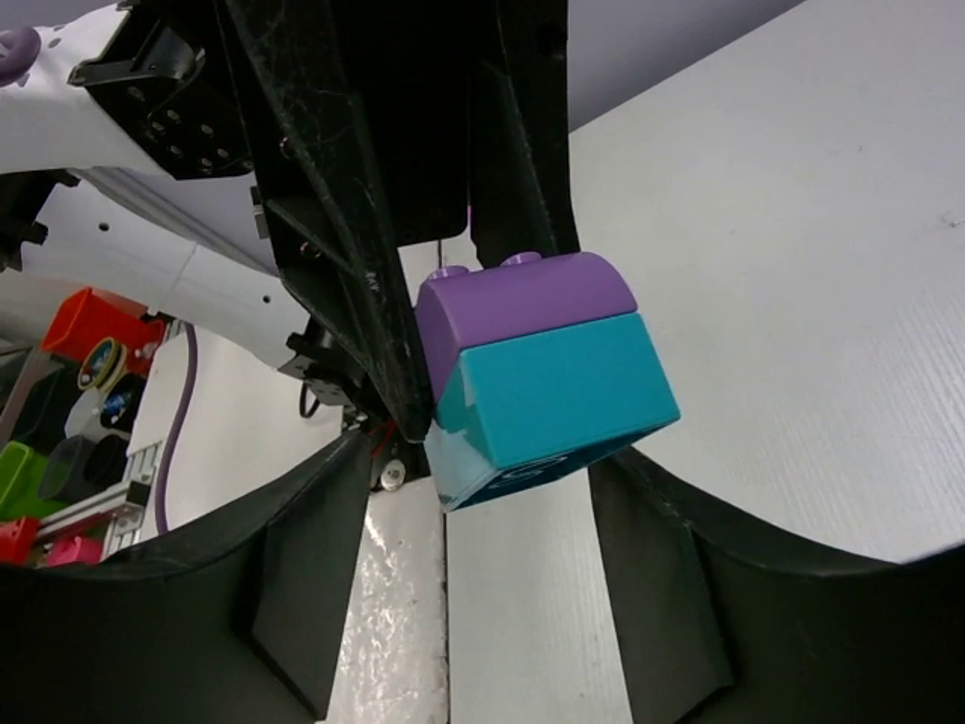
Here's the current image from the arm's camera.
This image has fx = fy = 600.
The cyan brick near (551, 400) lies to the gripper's right.
